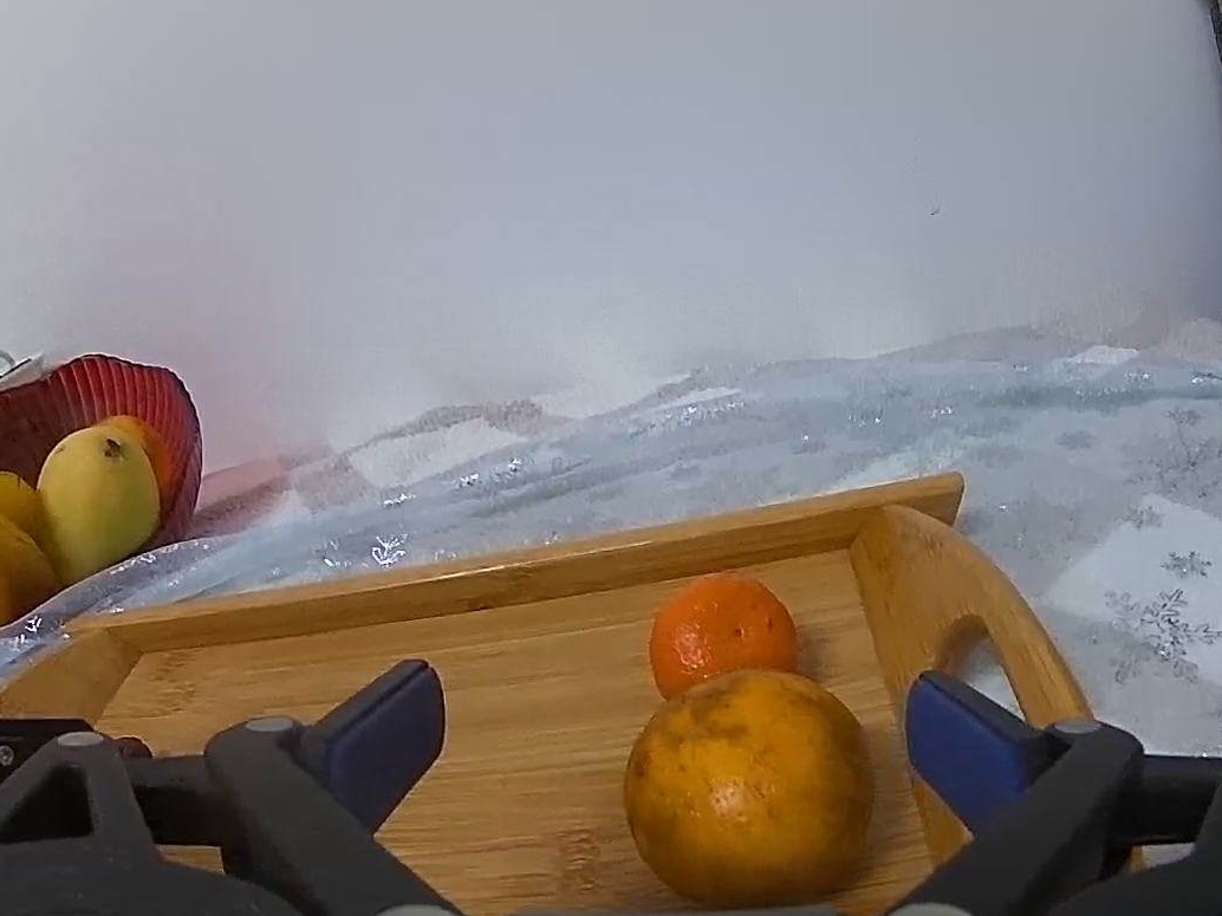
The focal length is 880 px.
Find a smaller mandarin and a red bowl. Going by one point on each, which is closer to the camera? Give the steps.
Smaller mandarin: pixel (723, 624), depth: about 22.3 cm
Red bowl: pixel (14, 427), depth: about 46.4 cm
Comparison: 22.3 < 46.4
Closer: smaller mandarin
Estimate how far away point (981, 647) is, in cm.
21.9
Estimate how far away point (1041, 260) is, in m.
0.560
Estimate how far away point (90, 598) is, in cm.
35.5
